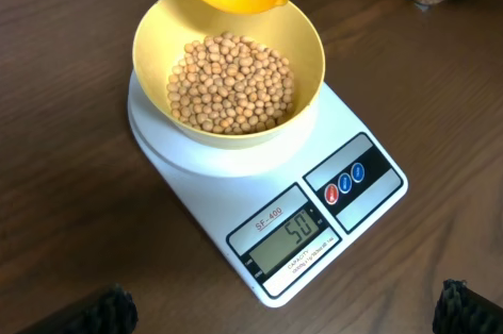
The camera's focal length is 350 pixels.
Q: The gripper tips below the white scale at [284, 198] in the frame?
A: yes
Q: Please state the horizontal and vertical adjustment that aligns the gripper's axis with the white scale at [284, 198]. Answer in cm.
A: 0.3 centimetres to the left; 5.0 centimetres down
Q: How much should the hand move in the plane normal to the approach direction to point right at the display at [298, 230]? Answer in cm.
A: 0.8 centimetres to the right; 6.9 centimetres down
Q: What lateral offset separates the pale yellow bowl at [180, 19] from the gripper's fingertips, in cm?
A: 7.5 centimetres to the left
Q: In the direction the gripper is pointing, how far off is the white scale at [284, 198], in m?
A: about 0.156 metres
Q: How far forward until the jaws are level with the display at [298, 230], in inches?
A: about 5.6 inches
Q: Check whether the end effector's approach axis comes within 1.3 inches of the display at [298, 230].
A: no
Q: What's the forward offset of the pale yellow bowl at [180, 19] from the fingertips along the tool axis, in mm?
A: about 193 millimetres
